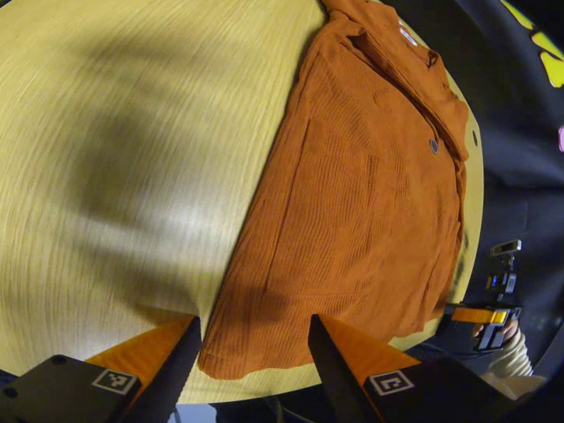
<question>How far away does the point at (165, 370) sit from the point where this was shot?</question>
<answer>The camera sees the point at (165, 370) at a depth of 7.1 cm.</answer>
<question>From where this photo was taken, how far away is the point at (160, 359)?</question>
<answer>The distance from the camera to the point at (160, 359) is 7.6 cm.</answer>
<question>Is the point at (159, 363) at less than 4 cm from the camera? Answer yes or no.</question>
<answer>no</answer>
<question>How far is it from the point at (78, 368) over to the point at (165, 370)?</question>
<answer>The estimated distance from the point at (165, 370) to the point at (78, 368) is 3.7 cm.</answer>
